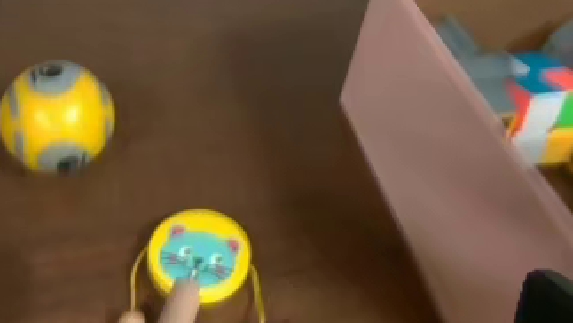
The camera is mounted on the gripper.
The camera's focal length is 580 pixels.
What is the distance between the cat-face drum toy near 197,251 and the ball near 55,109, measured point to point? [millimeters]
Estimated: 97 mm.

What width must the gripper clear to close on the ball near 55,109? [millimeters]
55 mm or so.

